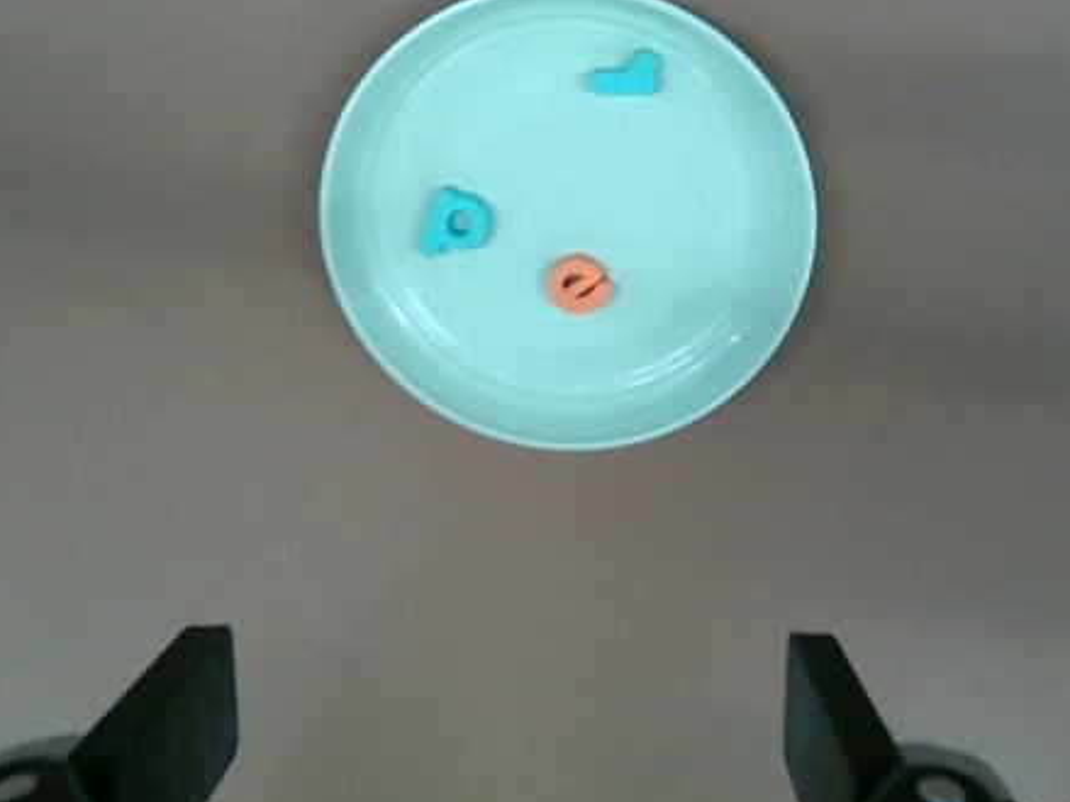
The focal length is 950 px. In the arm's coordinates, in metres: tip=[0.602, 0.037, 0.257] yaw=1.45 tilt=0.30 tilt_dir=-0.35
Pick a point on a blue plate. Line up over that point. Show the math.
Blue plate: at (552, 123)
Where the gripper would land: (591, 213)
Error right in the image ≈ -0.016 m
Error up in the image ≈ 0.038 m
Image right, in the arm's axes = (cos(yaw), sin(yaw)) = (cos(1.45), sin(1.45)) = (0.121, 0.993)
Image up, in the arm's axes = (-sin(yaw), cos(yaw)) = (-0.993, 0.121)
Move = error right × image right + error up × image up = -0.016 × (0.121, 0.993) + 0.038 × (-0.993, 0.121) = (-0.040, -0.011) m
Target = tip + move = (0.602, 0.037) + (-0.040, -0.011) = (0.562, 0.026) m
Length of the move = √((-0.040)² + (-0.011)²) = 0.041 m
Lined up before moving (within 0.02 m)? 0.041 ≥ 0.02, so no
